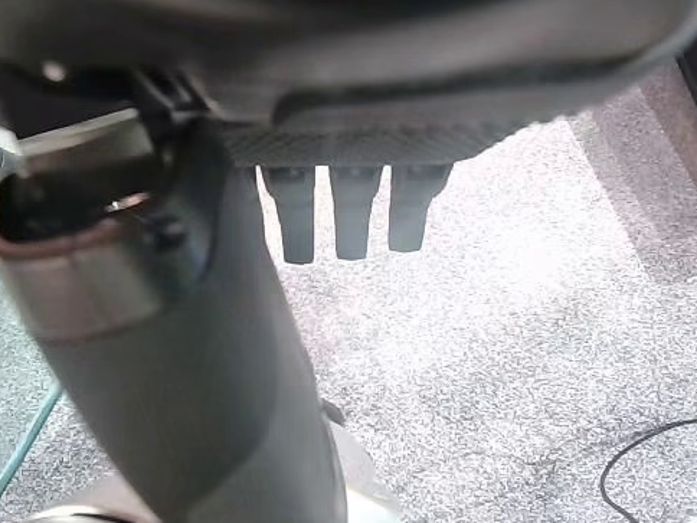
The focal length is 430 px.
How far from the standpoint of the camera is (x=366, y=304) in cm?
60.0

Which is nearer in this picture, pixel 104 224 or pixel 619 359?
pixel 104 224

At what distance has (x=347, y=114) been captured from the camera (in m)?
0.062

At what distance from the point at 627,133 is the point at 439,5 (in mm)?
764

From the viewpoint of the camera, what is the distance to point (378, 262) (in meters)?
0.610

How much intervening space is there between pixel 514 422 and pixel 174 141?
63.7 cm

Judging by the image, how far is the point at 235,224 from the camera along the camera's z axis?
67mm

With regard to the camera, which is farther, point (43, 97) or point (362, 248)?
point (362, 248)

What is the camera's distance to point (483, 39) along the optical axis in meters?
0.053

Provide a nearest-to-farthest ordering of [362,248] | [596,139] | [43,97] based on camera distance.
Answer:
[43,97], [362,248], [596,139]

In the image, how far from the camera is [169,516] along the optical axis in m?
0.080

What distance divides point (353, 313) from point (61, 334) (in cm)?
54.4

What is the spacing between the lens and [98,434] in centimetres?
6.9

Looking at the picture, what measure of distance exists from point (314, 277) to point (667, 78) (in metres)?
0.610

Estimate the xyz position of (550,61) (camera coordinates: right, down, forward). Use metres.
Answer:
(0.024, -0.024, 0.056)

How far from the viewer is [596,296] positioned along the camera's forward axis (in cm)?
63.3

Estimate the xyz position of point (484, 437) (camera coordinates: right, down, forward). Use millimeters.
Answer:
(181, 238, 590)

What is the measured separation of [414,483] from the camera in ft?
1.878

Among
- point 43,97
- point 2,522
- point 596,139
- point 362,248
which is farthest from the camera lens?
point 596,139

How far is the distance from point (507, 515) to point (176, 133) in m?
0.670

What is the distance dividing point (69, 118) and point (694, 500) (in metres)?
0.818

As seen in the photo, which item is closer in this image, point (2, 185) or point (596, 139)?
point (2, 185)

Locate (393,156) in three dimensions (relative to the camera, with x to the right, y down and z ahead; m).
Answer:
(0.008, -0.018, 0.077)
